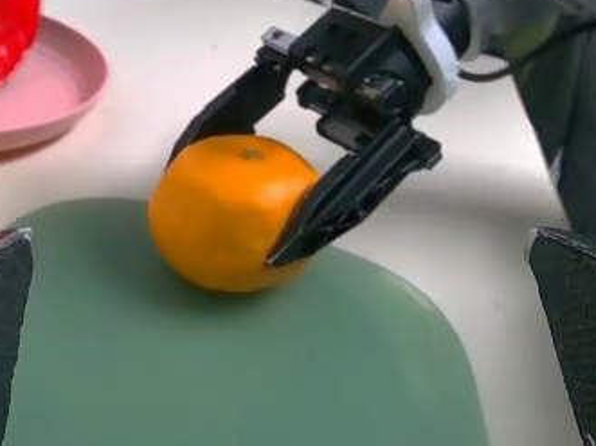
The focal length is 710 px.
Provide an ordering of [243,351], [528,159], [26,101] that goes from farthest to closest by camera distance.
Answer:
1. [528,159]
2. [26,101]
3. [243,351]

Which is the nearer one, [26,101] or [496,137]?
[26,101]

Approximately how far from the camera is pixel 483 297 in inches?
13.82

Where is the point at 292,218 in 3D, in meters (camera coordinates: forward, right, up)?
(0.279, -0.003, 0.002)

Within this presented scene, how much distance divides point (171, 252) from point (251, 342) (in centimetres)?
4.8

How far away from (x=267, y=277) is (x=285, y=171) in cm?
4.4

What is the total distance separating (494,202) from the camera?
444mm

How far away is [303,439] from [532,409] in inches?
4.04

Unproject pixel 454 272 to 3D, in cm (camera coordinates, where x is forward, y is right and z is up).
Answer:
(36.3, 7.7, -2.4)

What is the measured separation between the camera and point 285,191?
0.281m

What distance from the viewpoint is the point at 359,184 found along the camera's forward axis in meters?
0.282

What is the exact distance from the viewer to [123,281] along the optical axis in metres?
0.289

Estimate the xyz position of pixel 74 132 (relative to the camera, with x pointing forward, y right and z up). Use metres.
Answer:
(0.395, -0.128, 0.052)

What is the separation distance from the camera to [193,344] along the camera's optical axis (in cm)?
27.0

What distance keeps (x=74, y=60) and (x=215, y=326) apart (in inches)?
9.78

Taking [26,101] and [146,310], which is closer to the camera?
[146,310]

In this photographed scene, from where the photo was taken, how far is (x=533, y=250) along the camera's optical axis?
0.105 metres

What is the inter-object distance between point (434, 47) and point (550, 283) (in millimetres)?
213

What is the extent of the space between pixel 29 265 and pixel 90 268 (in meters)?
0.203

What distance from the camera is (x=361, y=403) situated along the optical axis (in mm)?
271

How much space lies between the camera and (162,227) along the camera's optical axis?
0.284 metres

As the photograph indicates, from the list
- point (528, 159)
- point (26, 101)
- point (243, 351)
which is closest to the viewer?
point (243, 351)

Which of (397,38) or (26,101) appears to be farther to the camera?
(26,101)
